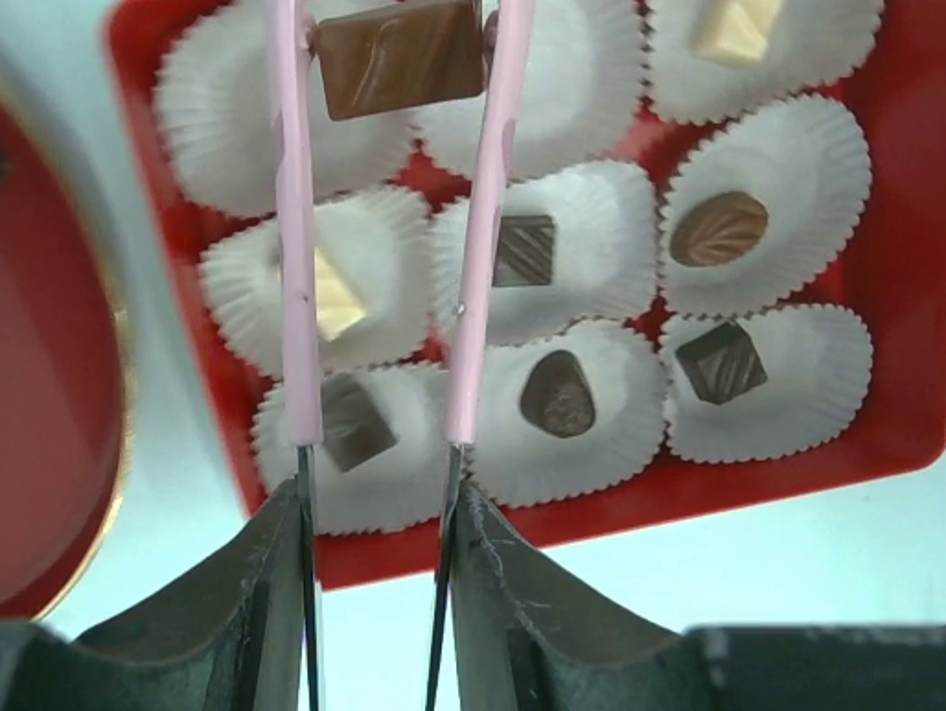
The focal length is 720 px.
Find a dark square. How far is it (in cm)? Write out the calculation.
Position in the image: (523, 251)
Endpoints: (524, 216), (524, 286)
Span in pixels = 286 - 216 = 70 px
True span ≈ 2.6 cm
Distance = focal length · true span / span in pixels = 720 · 2.6 / 70 = 26.7 cm
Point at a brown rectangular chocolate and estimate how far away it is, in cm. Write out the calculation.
Position in the image: (398, 52)
Endpoints: (323, 75), (486, 38)
Span in pixels = √((486 - 323)² + (75 - 38)²) = 167 px
True span ≈ 3.3 cm
Distance = focal length · true span / span in pixels = 720 · 3.3 / 167 = 14.2 cm
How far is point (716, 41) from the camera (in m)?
0.242
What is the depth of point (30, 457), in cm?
30.0
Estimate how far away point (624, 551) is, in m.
0.330
